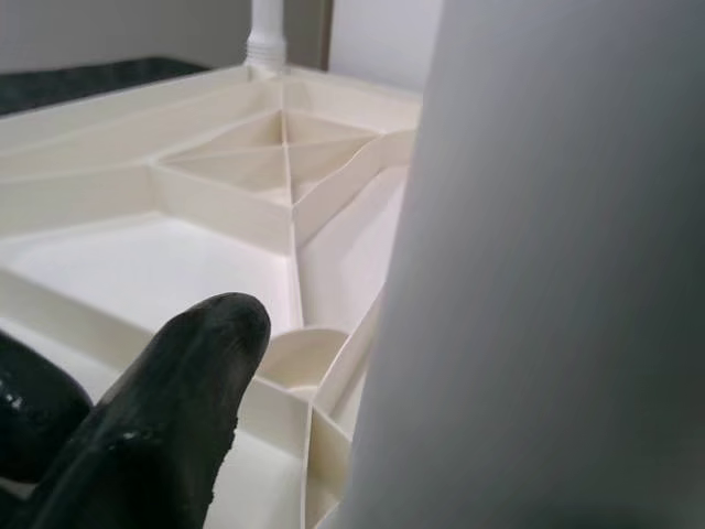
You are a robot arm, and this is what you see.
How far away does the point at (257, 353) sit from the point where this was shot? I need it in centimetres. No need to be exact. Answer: About 9 cm.
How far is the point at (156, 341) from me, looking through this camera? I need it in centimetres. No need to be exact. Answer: Depth: 7 cm.
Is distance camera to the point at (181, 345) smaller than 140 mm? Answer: Yes
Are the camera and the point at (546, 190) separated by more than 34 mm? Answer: Yes
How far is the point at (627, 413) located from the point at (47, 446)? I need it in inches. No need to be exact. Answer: approx 4 in
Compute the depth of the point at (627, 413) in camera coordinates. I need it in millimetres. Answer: Estimated at 56 mm.
